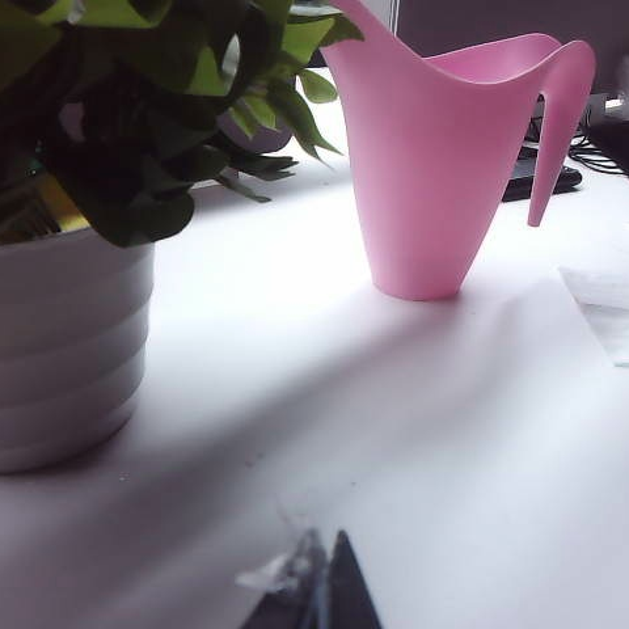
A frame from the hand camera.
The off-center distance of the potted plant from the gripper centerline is 3.1 inches to the left.
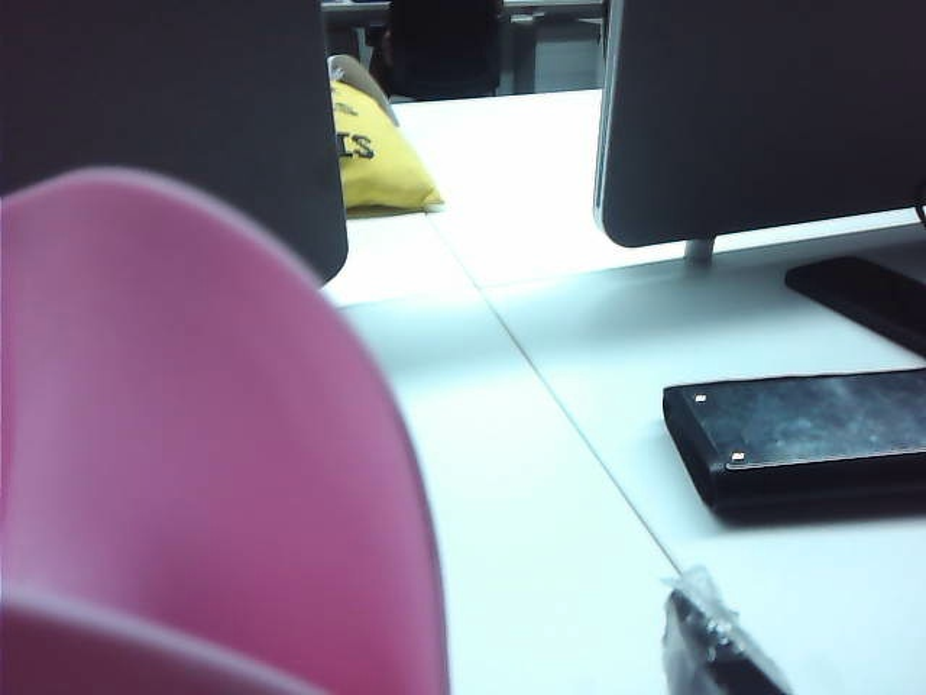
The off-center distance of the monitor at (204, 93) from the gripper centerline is 6.2 inches to the left.
